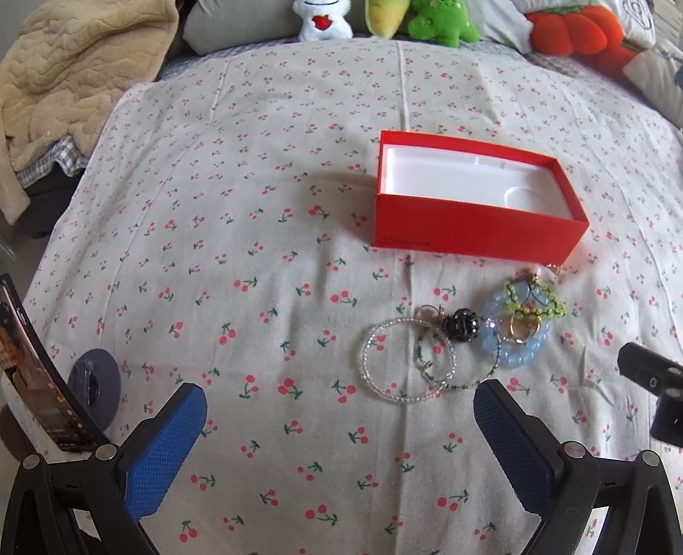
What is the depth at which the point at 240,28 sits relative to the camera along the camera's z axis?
555 mm

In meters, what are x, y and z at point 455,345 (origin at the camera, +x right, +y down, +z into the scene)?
(0.080, 0.040, 0.208)

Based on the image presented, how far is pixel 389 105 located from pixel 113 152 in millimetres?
520

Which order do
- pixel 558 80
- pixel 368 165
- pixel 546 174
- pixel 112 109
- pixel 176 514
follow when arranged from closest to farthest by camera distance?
pixel 176 514 < pixel 546 174 < pixel 368 165 < pixel 558 80 < pixel 112 109

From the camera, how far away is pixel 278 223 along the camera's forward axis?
271 mm

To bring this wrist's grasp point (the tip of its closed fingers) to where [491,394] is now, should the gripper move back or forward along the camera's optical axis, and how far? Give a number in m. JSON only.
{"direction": "back", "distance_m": 0.038}

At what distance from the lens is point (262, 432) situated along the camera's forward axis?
180 mm

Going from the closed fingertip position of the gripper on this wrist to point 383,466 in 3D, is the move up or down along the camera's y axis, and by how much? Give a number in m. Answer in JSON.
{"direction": "down", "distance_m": 0.071}

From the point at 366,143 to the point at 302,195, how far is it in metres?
0.107

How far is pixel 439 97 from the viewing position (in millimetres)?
377

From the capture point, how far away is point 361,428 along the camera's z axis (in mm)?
178

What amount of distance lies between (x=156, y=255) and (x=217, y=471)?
0.211 metres

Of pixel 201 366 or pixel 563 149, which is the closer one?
pixel 201 366

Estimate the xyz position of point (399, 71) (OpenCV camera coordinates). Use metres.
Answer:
(0.089, -0.334, 0.398)

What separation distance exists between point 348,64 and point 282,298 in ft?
1.332

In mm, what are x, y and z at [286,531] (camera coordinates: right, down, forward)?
(-33, 146, 145)

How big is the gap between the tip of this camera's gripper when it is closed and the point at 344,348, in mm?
81

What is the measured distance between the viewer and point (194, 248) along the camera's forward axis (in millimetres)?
269

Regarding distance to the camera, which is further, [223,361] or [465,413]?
[223,361]

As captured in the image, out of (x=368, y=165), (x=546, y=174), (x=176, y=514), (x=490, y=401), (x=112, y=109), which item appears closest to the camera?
(x=490, y=401)

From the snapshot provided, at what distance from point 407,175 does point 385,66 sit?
0.964 feet

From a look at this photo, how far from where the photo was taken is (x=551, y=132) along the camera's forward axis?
0.343m

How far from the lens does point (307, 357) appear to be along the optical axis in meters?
0.210

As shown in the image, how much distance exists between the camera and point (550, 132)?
34.3 cm

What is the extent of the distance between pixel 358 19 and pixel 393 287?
646mm

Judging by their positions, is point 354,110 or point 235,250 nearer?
point 235,250

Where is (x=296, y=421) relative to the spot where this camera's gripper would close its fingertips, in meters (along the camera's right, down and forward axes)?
(-0.028, 0.049, 0.053)
